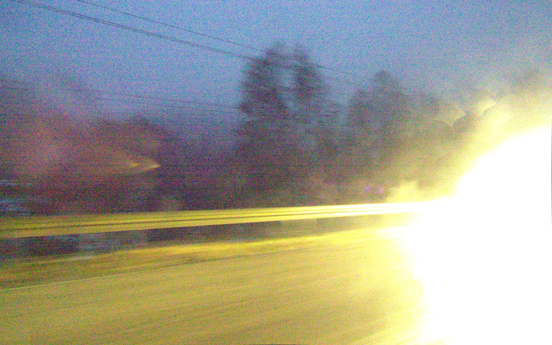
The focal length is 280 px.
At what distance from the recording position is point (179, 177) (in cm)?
2188

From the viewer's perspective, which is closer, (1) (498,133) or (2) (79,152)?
(2) (79,152)

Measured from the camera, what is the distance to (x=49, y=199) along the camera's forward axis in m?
17.8

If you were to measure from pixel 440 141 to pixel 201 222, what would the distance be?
38930mm

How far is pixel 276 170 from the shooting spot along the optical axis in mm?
25150

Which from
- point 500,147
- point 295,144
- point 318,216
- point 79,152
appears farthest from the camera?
point 500,147

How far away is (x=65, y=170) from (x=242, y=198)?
1227 centimetres

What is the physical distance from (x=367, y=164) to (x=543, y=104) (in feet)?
112

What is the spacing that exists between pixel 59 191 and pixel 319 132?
21.9 m

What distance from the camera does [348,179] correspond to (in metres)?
33.6

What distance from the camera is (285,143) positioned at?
28.2m

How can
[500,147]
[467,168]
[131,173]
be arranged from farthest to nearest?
[500,147] > [131,173] > [467,168]

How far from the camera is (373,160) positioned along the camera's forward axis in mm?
36872

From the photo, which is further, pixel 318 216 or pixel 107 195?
pixel 107 195

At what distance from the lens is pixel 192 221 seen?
18.7ft

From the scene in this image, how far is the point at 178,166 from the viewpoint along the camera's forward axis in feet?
72.3

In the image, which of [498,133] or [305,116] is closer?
[305,116]

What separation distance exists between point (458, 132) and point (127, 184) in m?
37.5

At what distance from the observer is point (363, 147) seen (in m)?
31.7

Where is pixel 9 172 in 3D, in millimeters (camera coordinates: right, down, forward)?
(-16971, -151, 17881)

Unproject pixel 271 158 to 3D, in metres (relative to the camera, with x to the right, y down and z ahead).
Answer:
(-0.57, -1.38, 25.94)

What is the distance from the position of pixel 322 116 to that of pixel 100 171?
24035mm

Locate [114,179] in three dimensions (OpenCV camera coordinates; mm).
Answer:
(-13361, 361, 23099)
